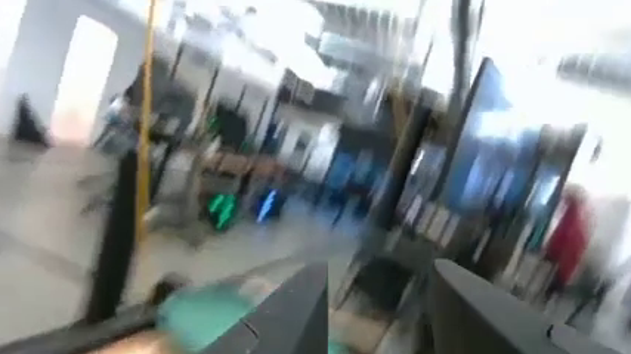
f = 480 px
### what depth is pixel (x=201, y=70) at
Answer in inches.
202.9 inches.

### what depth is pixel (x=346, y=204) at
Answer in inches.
209.1 inches.

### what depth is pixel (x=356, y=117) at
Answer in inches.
208.0 inches.

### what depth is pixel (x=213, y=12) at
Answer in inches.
200.8 inches.

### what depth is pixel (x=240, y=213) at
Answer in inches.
207.2 inches.

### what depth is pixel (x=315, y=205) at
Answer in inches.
208.8 inches.

